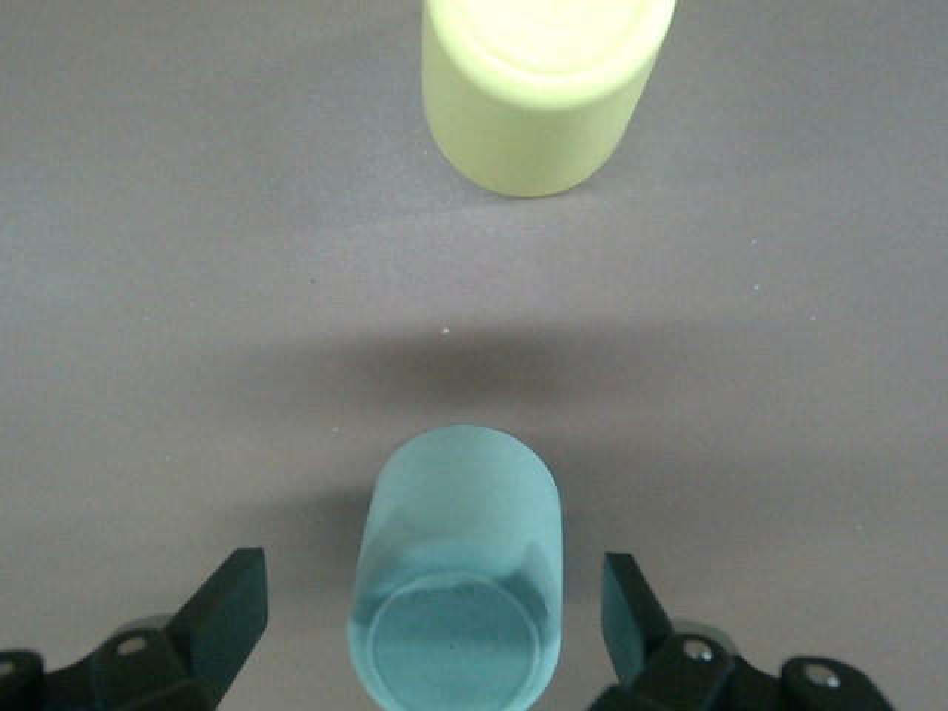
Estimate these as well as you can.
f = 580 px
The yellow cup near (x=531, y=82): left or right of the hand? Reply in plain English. The yellow cup near (x=531, y=82)? right.
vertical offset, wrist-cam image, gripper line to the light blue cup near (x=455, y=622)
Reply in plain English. Around 3 mm down, I think.
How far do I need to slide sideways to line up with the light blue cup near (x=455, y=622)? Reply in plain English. Close to 5 mm to the right.
